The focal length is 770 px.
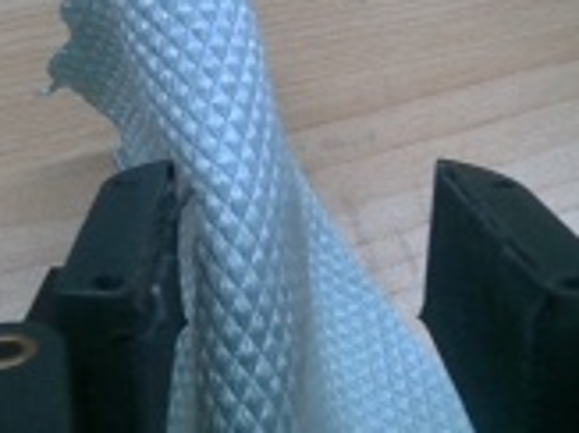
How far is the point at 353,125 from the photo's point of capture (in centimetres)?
18.3

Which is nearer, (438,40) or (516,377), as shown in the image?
(516,377)

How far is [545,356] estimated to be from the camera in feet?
0.252

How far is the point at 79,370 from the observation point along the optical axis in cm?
7.3

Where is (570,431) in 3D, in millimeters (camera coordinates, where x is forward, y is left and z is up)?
(79, -27, -21)

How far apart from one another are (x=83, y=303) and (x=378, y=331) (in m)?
0.094

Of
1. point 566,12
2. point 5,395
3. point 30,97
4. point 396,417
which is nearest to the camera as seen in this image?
point 5,395

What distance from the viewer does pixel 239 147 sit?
10.0 centimetres

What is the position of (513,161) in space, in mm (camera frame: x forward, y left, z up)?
(183, -51, 13)

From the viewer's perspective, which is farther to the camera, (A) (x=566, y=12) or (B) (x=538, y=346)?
(A) (x=566, y=12)

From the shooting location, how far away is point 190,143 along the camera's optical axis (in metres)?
0.100

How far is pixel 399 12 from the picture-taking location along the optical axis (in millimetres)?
198

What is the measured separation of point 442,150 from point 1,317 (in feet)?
0.344

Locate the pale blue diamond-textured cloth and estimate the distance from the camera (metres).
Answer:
[253,289], 0.096 metres

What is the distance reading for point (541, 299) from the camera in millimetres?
76

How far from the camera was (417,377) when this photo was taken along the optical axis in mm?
153
